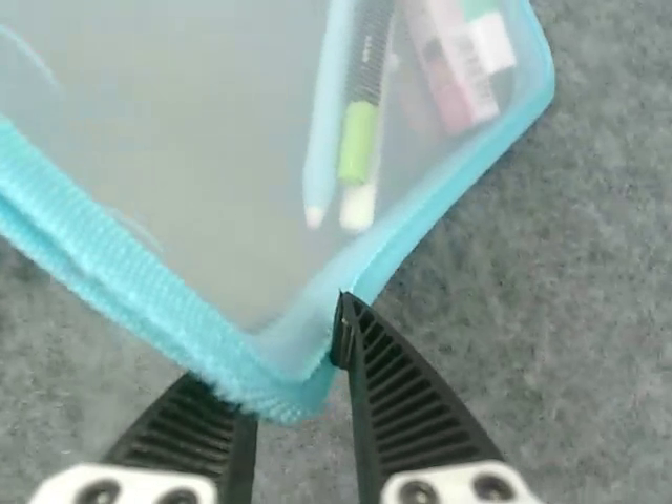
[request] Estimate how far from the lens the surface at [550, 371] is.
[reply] 21.6 cm
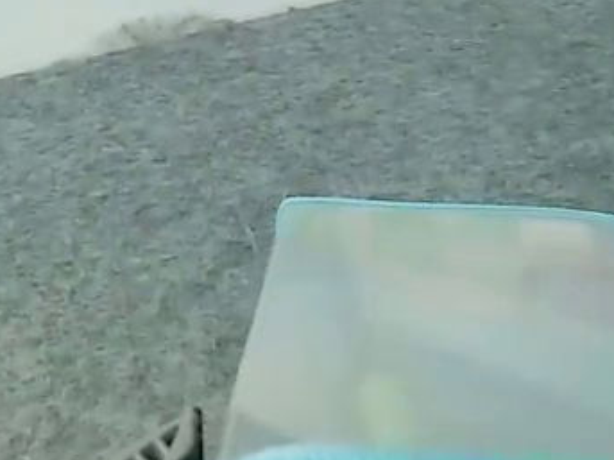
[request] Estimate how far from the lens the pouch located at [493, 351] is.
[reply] 21.9 cm
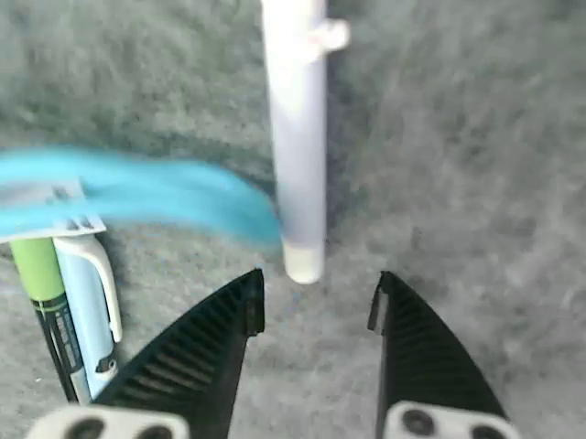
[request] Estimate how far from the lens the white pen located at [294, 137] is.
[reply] 10.0 cm
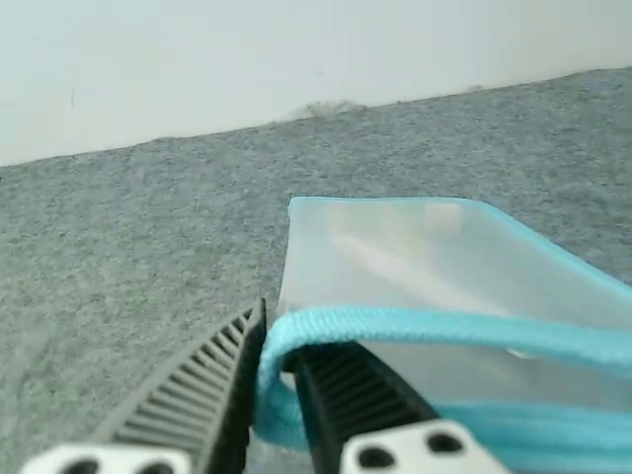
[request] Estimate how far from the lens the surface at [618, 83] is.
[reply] 34.4 cm
